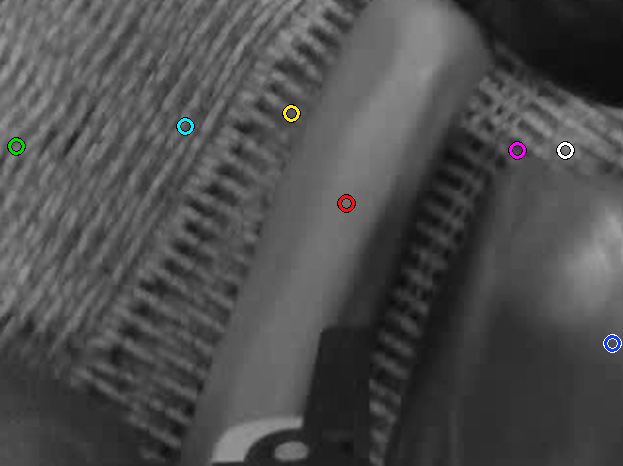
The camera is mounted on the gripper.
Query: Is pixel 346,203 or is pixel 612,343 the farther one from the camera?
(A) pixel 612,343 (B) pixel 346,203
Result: (B)
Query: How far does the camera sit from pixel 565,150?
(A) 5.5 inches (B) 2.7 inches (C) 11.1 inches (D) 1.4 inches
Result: (C)
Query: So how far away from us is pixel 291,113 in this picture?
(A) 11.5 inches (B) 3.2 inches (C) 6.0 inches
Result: (A)
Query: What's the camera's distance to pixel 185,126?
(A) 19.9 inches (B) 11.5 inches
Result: (B)
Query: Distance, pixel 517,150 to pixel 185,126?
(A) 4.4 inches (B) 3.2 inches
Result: (B)
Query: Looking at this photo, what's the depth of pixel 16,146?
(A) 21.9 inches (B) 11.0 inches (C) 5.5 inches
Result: (B)
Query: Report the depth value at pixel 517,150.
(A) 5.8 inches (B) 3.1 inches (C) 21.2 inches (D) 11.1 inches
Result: (D)
